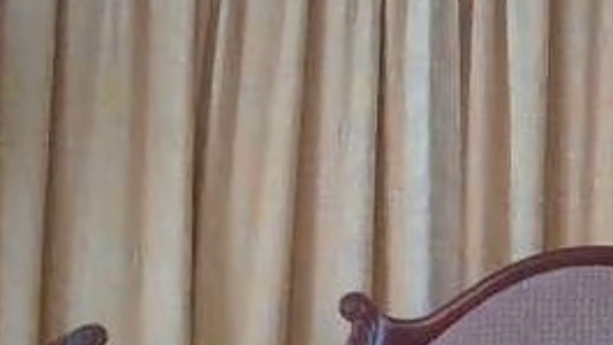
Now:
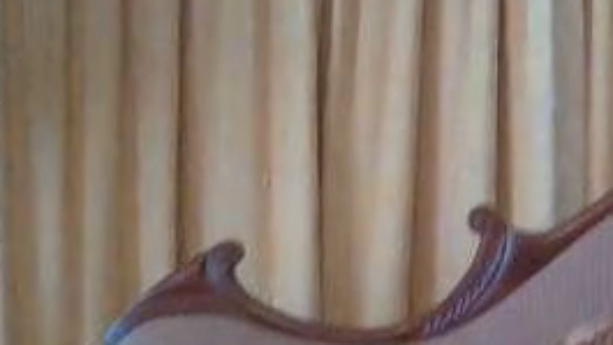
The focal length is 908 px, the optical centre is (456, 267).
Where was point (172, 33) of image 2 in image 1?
[43, 109]
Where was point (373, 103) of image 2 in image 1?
[250, 185]
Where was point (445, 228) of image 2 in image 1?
[320, 314]
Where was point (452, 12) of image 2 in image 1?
[331, 99]
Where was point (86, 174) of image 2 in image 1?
out of view
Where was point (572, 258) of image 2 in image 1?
out of view
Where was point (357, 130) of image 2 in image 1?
[233, 213]
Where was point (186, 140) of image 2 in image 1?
[53, 218]
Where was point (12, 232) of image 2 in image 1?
out of view
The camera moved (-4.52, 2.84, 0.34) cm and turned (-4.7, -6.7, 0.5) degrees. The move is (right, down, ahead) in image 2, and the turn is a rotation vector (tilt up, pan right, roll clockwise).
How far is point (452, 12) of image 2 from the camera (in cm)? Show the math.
In image 1: (331, 99)
Lens distortion: small
Without the rotation = (331, 99) rotated by (4.7, 6.7, -0.5) degrees = (435, 23)
Disparity in x = 435 − 452 = -17 px
Pixels from centre = 435 − 456 = -21 px
Depth = (focal length × move right − pixels from centre × move ahead) ÷ disparity = (908 × (-4.52) − (-21) × 0.34) ÷ (-17) = (-4104.16 − (-7.14)) ÷ (-17) = -4097.02 ÷ (-17) = 241.0 cm
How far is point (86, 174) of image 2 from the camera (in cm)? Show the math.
In image 1: out of view, so can't triangulate
Depth ≈ 250.2 cm
